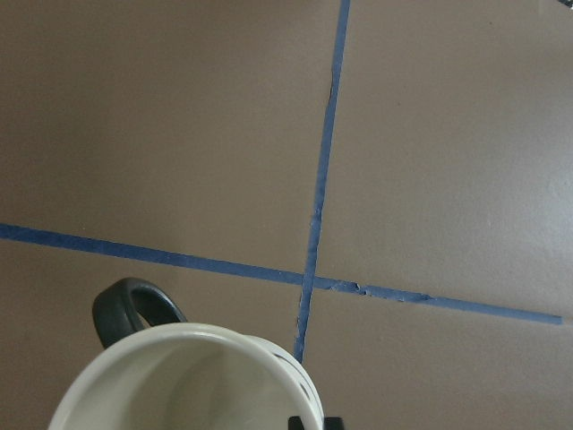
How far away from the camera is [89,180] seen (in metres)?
0.299

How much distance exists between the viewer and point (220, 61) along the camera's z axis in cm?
34.3

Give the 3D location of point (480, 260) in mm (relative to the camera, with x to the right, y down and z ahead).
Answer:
(201, 45, 431)

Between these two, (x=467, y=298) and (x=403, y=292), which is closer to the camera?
(x=403, y=292)

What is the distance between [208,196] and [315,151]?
0.105m

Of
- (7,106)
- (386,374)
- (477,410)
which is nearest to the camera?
(7,106)

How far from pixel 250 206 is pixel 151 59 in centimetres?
13.7

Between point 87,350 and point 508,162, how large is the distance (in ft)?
1.463

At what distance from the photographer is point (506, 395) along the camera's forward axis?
0.429 metres

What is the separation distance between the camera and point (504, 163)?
17.93 inches

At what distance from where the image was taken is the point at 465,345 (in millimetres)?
415

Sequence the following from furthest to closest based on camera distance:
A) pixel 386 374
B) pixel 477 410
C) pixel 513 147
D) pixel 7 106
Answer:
pixel 513 147 > pixel 477 410 > pixel 386 374 > pixel 7 106

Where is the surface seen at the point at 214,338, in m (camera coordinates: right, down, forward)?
(-0.029, 0.049, 0.166)

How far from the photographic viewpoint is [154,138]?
12.53 inches

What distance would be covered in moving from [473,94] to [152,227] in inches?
14.11

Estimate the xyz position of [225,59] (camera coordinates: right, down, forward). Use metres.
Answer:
(-0.051, -0.130, 0.345)

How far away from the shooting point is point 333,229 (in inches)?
14.55

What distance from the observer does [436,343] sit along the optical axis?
0.402 m

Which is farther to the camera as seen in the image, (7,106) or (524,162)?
(524,162)

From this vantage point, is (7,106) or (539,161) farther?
(539,161)

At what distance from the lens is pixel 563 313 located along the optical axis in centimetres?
47.1

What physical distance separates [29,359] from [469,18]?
1.699 ft

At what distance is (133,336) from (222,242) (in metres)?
0.184
